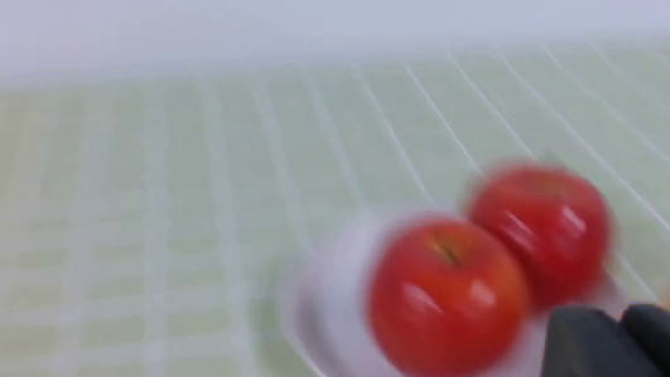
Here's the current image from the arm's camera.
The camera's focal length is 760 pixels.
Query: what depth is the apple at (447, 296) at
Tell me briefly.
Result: Approximately 34.7 cm.
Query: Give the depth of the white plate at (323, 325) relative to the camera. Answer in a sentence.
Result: The depth is 43.6 cm.
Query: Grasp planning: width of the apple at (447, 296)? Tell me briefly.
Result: Best guess: 7.4 cm.
